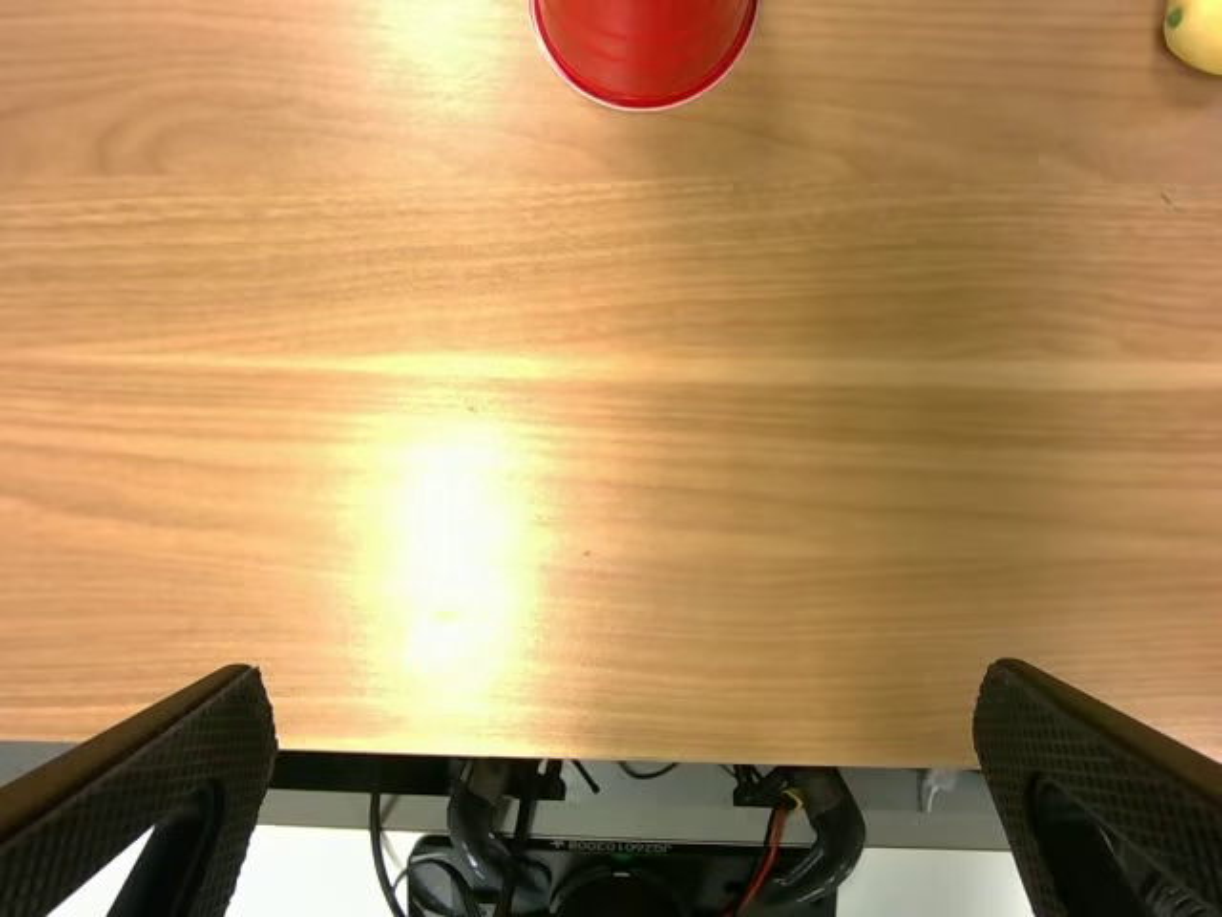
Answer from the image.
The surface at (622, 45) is 41 mm above the table.
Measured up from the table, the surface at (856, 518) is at 0 mm.
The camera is 327 mm above the table.
